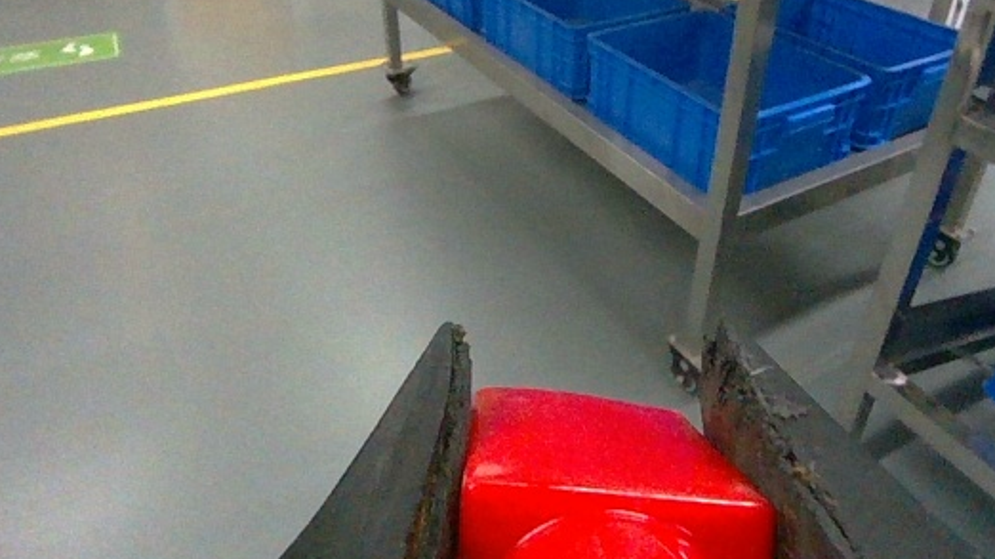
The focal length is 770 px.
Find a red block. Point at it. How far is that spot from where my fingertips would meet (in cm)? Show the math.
Where the fingertips would meet: pixel (585, 351), depth ≈ 10.1 cm
Red block: pixel (612, 502), depth ≈ 7.5 cm
Ahead = object depth - fingertip depth = 7.5 - 10.1 = -2.6 cm
Right of the fingertips ≈ 0.0 cm
Down from the fingertips ≈ 0.9 cm
Total distance = √(ahead² + right² + down²) = √((-2.6)² + 0.0² + 0.9²) = 2.8 cm
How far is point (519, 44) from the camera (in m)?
1.75
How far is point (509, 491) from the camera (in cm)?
7.4
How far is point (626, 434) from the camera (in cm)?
9.1
